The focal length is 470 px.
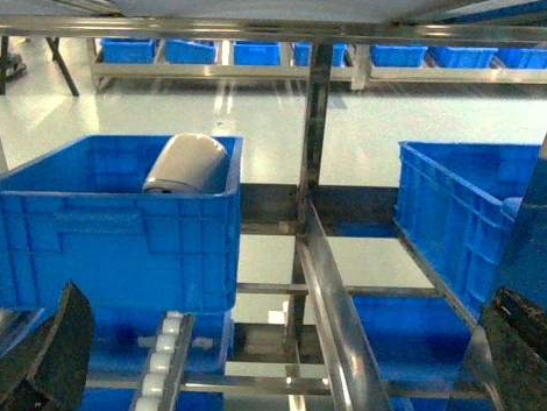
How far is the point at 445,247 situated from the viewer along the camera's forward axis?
72.0 cm

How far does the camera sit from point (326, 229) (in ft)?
3.274

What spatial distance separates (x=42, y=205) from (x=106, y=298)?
0.471ft

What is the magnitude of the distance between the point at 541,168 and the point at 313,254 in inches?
24.39

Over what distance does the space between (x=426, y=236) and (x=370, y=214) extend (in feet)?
0.634

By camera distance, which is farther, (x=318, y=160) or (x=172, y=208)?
(x=318, y=160)

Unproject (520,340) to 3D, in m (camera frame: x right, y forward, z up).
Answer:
(0.045, 0.087, -0.025)

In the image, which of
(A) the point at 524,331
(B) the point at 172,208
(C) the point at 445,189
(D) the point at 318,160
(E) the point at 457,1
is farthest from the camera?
(D) the point at 318,160

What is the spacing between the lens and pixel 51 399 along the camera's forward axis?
80 mm

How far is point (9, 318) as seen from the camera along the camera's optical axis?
0.598 m

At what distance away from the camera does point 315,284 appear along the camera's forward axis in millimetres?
710

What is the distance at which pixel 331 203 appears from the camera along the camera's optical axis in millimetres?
991

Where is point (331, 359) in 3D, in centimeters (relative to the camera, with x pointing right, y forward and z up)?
(6.8, 55.7, -18.2)

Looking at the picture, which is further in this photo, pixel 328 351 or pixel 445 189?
pixel 445 189

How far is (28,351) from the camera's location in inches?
3.06

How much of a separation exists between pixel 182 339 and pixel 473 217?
40.8 cm

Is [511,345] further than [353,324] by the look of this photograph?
No

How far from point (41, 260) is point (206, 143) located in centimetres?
38.5

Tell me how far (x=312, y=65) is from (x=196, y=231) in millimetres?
429

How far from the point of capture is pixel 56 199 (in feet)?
1.790

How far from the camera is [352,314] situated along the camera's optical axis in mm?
577

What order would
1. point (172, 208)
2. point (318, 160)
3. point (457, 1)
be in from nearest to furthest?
1. point (457, 1)
2. point (172, 208)
3. point (318, 160)

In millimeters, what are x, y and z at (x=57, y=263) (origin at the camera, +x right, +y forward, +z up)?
(-272, 576, -74)
